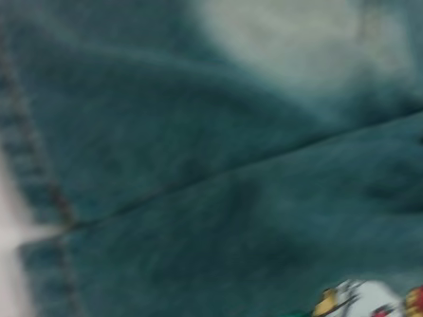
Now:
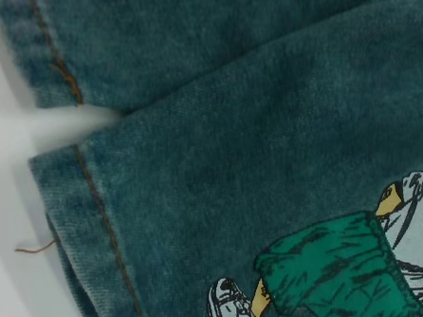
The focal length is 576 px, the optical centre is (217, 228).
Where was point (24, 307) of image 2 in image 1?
out of view
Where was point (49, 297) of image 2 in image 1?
out of view
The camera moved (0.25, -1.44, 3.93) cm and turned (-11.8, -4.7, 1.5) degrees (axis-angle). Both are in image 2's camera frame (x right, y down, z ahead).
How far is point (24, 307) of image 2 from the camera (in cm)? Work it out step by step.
In image 1: out of view, so can't triangulate
Estimated depth: about 18.1 cm
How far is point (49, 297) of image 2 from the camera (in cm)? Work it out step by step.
In image 1: out of view, so can't triangulate
Estimated depth: about 18.4 cm
